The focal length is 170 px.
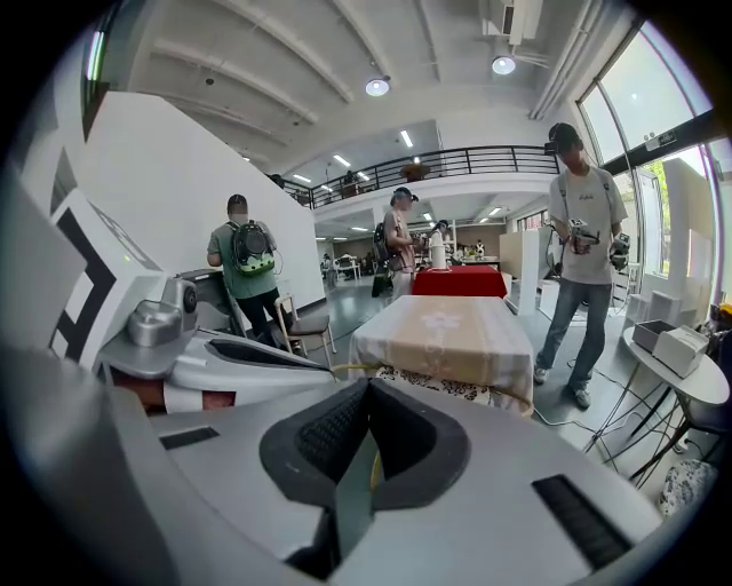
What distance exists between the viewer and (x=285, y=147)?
10.815 ft

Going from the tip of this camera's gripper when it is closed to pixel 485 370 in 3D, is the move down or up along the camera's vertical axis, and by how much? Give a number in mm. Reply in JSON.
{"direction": "down", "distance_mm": 178}

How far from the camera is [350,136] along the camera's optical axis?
3351 millimetres

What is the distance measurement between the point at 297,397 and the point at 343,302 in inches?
135.42

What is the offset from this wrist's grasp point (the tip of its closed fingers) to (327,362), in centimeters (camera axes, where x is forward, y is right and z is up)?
(136.6, -37.3, -56.5)

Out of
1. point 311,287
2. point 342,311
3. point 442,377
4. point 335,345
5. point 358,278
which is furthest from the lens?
point 358,278

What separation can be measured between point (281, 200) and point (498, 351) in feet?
11.428

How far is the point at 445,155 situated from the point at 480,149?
0.912 m

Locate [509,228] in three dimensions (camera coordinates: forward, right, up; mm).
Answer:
(4138, 4188, 1968)

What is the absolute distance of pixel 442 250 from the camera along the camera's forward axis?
64.01 inches

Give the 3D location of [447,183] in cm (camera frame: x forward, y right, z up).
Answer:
(344.8, 183.8, 260.0)

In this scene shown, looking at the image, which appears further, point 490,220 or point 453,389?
point 490,220

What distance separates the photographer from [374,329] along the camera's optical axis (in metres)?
0.693

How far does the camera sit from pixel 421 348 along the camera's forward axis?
0.526 meters

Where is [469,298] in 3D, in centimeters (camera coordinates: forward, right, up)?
(93.6, 59.0, -2.5)

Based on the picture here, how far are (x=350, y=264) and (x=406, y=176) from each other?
294.3cm

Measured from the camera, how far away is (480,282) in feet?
4.002

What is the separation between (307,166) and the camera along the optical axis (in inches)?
161.28

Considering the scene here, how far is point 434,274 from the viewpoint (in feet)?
4.683

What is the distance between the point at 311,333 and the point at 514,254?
2.779 m

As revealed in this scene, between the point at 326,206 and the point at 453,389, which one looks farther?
the point at 326,206

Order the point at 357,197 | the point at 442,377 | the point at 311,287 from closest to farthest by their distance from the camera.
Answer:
the point at 442,377
the point at 311,287
the point at 357,197

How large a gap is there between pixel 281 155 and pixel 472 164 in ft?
16.033

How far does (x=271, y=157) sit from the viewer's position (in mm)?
3472

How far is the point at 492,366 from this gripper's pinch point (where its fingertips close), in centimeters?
51.3

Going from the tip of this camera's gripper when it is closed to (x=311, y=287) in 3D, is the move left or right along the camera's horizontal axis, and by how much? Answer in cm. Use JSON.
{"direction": "left", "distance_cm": 123.4}

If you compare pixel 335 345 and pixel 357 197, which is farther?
pixel 357 197
